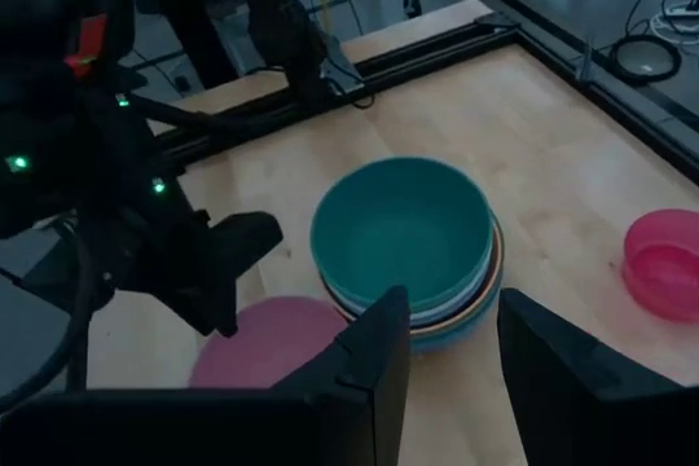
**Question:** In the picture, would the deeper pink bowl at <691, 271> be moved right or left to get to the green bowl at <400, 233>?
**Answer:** Left.

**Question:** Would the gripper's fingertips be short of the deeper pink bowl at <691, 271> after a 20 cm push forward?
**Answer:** Yes.

